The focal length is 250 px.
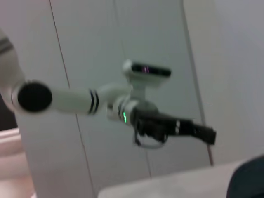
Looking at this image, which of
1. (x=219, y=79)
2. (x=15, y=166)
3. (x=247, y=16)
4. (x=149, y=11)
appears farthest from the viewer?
(x=15, y=166)

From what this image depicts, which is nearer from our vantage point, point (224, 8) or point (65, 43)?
point (224, 8)

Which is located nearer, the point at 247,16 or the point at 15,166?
the point at 247,16

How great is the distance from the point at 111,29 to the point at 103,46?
0.335 ft

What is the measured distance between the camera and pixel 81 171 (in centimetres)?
147.1

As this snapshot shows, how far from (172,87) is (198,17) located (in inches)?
15.13

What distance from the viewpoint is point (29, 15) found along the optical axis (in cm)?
134.8

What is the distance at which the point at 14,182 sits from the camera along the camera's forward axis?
129.88 inches

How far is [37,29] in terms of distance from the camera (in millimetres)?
1361

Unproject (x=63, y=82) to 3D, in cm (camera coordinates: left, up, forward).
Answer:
(40.2, 9.5, 139.9)

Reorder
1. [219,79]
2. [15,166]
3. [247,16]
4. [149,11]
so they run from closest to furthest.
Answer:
[247,16], [219,79], [149,11], [15,166]

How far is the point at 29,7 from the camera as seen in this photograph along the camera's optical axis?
4.401 ft

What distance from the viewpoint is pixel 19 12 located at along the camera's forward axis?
134.5 centimetres

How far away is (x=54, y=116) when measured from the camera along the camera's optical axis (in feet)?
4.700

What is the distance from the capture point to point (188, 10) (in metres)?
1.233

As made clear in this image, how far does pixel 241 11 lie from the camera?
2.538 feet

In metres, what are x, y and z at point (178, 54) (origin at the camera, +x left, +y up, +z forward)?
(-0.233, 0.243, 1.338)

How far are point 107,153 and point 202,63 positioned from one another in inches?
28.39

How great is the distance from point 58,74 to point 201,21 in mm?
800

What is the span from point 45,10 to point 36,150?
0.787 meters

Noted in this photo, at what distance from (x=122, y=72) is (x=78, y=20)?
0.360 meters

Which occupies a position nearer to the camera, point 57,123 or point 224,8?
point 224,8

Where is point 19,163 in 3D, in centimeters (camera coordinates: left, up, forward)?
(172.0, -94.9, 376.7)
